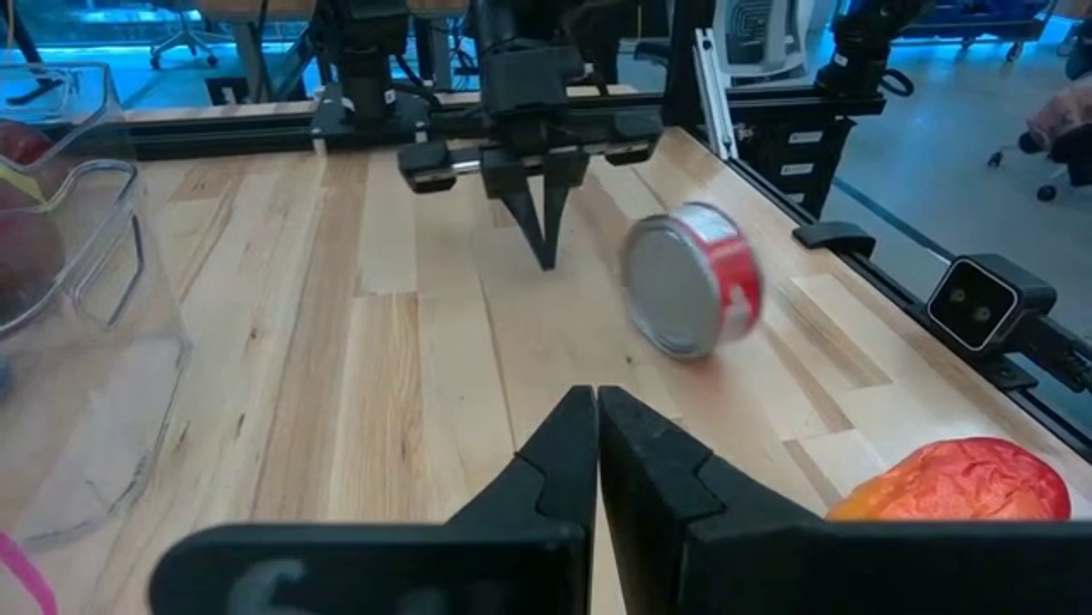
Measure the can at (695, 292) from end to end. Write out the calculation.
Physical size ≈ 7.6 cm
Opposite edges: (666, 214), (716, 347)
Size in the image = √((716 − 666)² + (347 − 214)²) = 142 px
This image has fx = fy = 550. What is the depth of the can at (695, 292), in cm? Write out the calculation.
Distance = focal length × physical size ÷ size in the image = 550 × 7.6 ÷ 142 = 29.4 cm
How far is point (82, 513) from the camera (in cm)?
24.2
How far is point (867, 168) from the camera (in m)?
2.592
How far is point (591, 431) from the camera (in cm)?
8.3
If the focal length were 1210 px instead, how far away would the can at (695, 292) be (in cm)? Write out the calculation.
Distance = focal length × physical size ÷ size in the image = 1210 × 7.6 ÷ 142 = 64.8 cm
